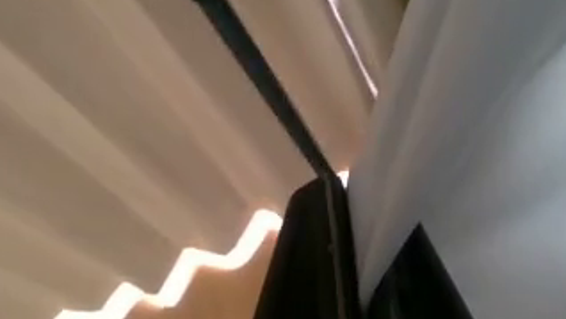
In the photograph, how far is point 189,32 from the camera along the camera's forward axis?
2.557ft

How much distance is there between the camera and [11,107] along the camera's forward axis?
2.614 ft

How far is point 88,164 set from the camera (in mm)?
906

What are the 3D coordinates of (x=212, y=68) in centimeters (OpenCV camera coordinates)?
(-9.7, -12.4, 83.2)

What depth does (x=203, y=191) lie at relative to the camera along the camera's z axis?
102.5 cm

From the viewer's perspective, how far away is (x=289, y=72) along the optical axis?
2.886ft

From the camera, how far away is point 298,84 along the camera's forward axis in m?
0.91

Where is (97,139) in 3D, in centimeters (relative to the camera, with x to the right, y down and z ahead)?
(-27.5, -2.6, 87.7)

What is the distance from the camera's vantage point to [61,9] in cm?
71.9

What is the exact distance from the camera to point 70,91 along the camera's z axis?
31.80 inches

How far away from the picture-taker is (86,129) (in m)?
0.86
